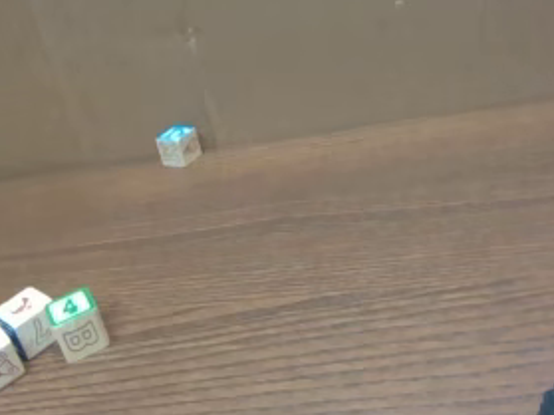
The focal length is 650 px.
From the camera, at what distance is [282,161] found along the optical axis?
591mm

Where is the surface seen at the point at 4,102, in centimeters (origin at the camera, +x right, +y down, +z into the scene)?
(-28.7, -11.1, 65.6)

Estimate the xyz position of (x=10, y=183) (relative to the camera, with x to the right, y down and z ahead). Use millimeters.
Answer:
(-289, -26, 679)

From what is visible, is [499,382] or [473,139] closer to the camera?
[499,382]

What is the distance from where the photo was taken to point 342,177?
541mm

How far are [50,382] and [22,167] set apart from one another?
37.2 cm

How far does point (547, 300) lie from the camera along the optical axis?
36.9cm

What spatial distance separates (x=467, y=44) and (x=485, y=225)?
20.5cm

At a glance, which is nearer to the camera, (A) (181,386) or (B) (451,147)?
(A) (181,386)

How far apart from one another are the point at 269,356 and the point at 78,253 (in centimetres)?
21.9

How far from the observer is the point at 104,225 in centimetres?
55.1

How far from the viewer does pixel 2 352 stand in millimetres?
383

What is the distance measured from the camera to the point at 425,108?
0.607 meters

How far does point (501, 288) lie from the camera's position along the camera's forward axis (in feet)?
1.264

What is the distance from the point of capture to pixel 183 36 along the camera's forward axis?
0.597m

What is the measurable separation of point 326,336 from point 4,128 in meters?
0.465

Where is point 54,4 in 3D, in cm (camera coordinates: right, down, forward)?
(-21.4, -19.5, 59.5)

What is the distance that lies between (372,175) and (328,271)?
0.423 ft

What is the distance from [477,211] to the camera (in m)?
0.457

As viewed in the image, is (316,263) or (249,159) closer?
(316,263)

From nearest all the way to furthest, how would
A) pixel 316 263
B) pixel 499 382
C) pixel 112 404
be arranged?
pixel 499 382
pixel 112 404
pixel 316 263

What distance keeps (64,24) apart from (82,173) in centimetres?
15.4

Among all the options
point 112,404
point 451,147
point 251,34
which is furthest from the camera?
point 251,34
